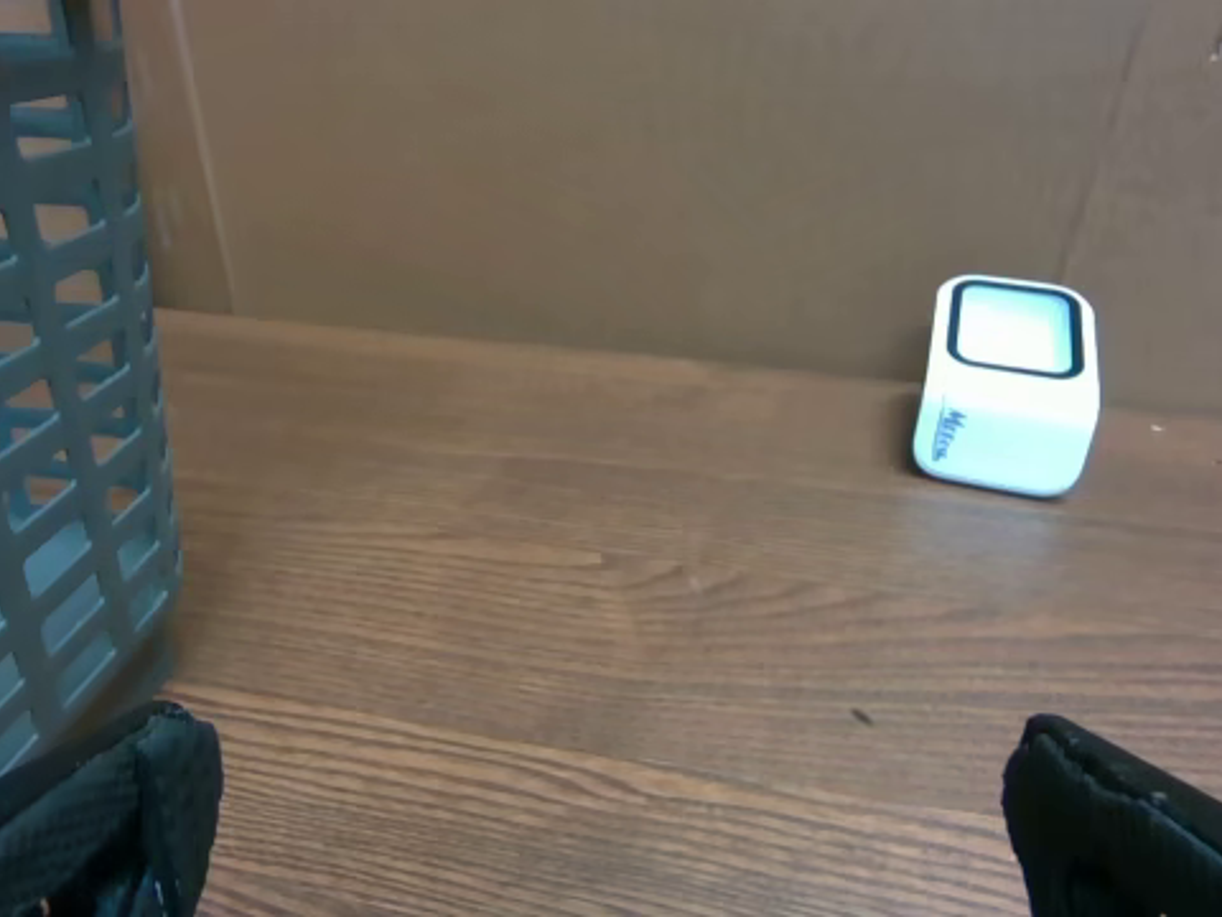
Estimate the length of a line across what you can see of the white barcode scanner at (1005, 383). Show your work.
Real size: about 8.7 cm
Endpoints: (928, 371), (1098, 399)
Size in pixels = sqrt((1098 - 928)^2 + (399 - 371)^2) = 172 px
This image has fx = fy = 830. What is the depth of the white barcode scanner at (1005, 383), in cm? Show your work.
Distance from the camera = focal length * real size / size in pixels = 830 * 8.7 / 172 = 42.0 cm
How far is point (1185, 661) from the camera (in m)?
0.351
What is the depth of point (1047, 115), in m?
0.503
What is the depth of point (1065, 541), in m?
0.427
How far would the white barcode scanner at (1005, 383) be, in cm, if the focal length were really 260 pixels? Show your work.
Distance from the camera = focal length * real size / size in pixels = 260 * 8.7 / 172 = 13.2 cm
